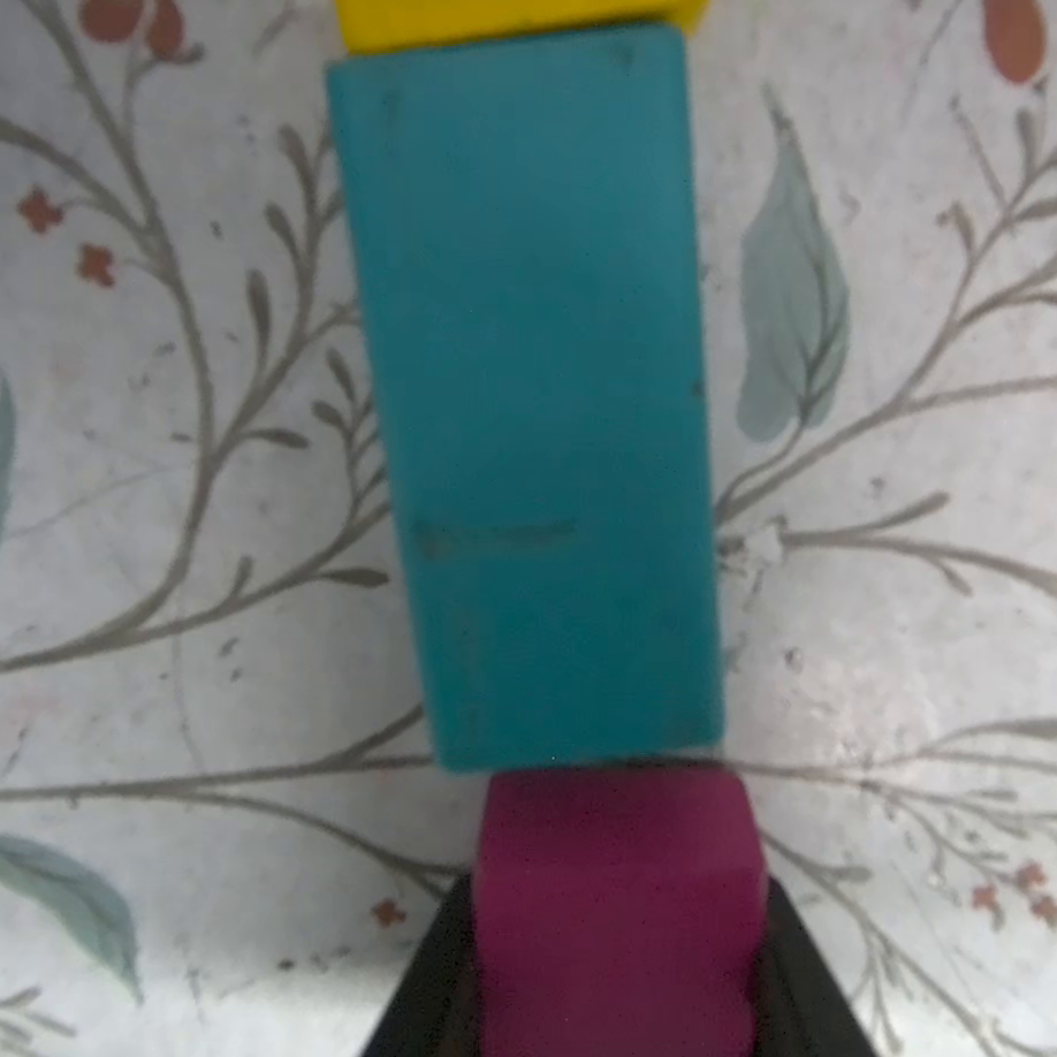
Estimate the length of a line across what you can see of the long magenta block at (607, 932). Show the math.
Physical size: about 2.9 cm
Opposite edges: (475, 935), (762, 930)
Size in pixels = sqrt((762 - 475)^2 + (935 - 930)^2) = 287 px
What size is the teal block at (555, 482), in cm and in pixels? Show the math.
Physical size: about 5.9 cm
Opposite edges: (503, 40), (588, 761)
Size in pixels = sqrt((588 - 503)^2 + (761 - 40)^2) = 726 px
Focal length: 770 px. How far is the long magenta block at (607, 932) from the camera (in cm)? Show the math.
Distance from the camera = focal length * physical size / size in pixels = 770 * 2.9 / 287 = 7.8 cm
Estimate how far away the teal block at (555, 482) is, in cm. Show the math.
Distance from the camera = focal length * physical size / size in pixels = 770 * 5.9 / 726 = 6.3 cm
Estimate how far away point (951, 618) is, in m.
0.088
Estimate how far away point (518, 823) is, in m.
0.081
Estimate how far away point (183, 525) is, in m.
0.082
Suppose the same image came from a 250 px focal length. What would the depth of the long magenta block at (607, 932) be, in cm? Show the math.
Distance from the camera = focal length * physical size / size in pixels = 250 * 2.9 / 287 = 2.5 cm
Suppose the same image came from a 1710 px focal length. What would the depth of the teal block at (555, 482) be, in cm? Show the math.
Distance from the camera = focal length * physical size / size in pixels = 1710 * 5.9 / 726 = 13.9 cm
